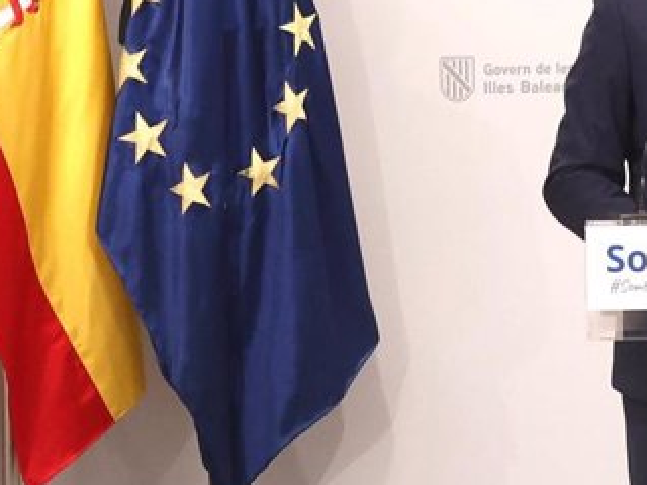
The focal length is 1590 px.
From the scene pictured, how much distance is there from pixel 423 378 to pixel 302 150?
712mm

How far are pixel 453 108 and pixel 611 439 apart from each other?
934mm

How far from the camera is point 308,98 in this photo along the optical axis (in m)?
3.82

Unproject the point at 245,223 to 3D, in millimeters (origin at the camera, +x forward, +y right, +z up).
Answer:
(3816, -184, 46)

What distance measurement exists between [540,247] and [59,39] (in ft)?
4.23

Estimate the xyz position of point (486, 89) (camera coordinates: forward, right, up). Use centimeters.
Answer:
(404, 41, 39)

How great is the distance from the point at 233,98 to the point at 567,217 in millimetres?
1252

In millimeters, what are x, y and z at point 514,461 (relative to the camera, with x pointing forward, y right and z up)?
(4070, 487, -559)

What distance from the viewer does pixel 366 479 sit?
4139 millimetres

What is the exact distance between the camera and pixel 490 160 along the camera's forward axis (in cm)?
404

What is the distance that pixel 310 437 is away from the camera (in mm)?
4169

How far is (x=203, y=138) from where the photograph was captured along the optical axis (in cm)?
377

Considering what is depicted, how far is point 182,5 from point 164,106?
243 millimetres

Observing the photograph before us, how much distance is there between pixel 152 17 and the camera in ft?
12.4

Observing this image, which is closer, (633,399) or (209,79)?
(633,399)

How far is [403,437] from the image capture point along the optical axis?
13.5 feet

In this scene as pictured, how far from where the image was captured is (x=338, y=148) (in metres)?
3.87

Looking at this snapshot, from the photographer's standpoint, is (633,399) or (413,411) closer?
(633,399)

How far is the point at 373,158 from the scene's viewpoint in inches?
161

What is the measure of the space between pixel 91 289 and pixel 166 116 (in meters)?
0.44

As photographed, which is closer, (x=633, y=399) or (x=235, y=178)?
(x=633, y=399)
